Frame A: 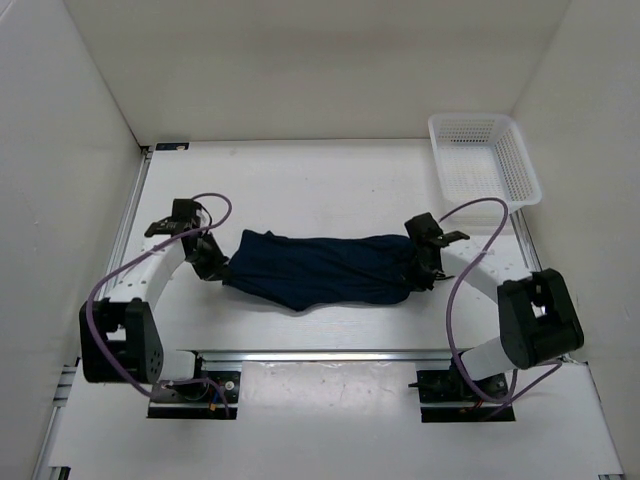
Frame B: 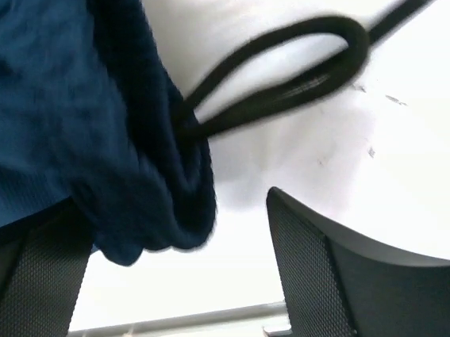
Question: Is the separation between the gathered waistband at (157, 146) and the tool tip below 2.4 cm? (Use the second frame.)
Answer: no

